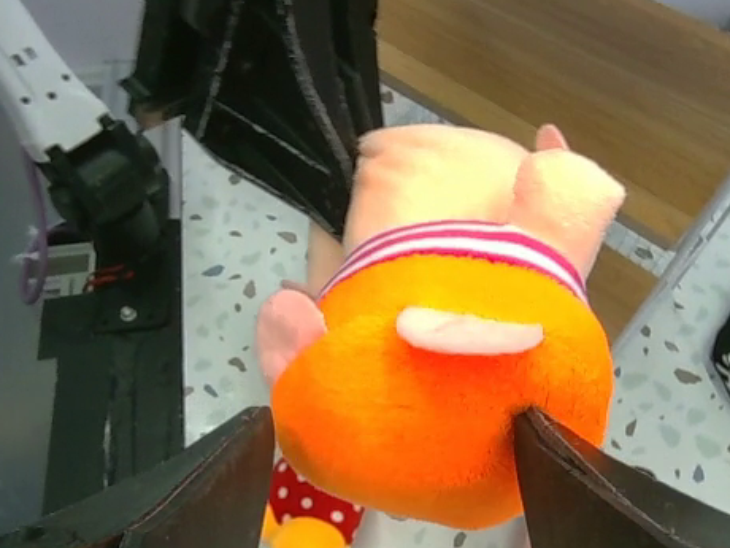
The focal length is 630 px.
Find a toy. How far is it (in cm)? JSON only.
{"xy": [453, 321], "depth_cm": 13.8}
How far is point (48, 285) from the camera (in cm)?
58.9
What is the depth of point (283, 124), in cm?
22.1
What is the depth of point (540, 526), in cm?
12.0
